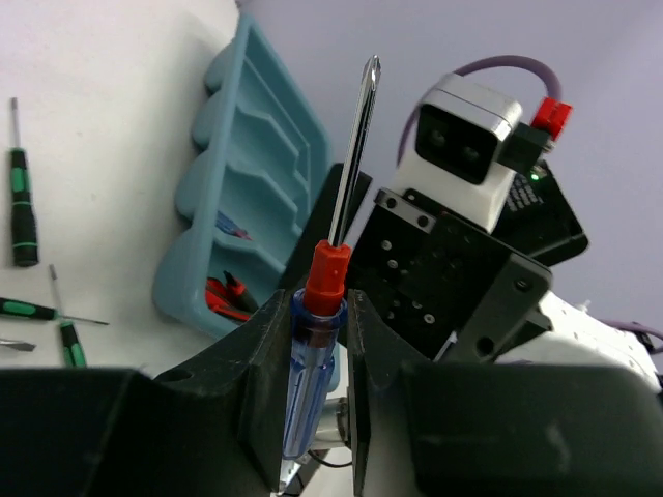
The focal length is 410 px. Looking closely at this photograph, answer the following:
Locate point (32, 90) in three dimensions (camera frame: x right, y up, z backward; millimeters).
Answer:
(-268, 145, -355)

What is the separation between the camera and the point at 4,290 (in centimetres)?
29.3

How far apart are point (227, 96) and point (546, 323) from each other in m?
0.423

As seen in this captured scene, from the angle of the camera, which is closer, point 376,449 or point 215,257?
point 376,449

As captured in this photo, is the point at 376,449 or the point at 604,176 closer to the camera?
the point at 376,449

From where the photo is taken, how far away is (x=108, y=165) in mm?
410

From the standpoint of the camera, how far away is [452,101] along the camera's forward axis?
18.1 cm

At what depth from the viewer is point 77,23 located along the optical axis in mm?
422

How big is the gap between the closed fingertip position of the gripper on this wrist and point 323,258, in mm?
25

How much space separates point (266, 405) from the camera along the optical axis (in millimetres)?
93

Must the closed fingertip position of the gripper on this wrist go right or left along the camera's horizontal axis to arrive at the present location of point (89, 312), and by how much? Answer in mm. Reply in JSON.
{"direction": "left", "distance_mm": 208}

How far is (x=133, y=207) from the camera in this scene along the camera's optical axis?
1.397ft

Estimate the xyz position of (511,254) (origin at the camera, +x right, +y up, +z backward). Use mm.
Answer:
(82, 0, -187)

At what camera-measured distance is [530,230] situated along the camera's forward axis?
250mm

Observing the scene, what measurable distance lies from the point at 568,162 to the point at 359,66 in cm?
42.5

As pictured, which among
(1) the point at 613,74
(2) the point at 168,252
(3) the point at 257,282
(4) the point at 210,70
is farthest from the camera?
(1) the point at 613,74

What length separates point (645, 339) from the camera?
16.48 inches

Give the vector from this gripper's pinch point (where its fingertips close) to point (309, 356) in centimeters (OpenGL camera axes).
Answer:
(-0.3, -2.1, 0.4)

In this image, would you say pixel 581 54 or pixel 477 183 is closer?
pixel 477 183

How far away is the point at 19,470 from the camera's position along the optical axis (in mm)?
29

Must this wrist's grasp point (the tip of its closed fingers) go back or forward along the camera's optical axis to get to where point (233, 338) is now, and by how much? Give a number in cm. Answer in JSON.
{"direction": "back", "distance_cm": 5.3}

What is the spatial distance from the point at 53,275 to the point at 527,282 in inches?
13.77

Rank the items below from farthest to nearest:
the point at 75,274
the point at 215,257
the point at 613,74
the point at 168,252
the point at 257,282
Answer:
1. the point at 613,74
2. the point at 257,282
3. the point at 215,257
4. the point at 168,252
5. the point at 75,274

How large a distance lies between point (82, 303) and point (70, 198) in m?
0.097

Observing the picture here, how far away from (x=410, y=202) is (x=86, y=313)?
0.296 metres

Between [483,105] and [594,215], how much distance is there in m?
0.644

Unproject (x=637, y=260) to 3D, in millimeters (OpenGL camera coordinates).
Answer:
(521, -11, -686)
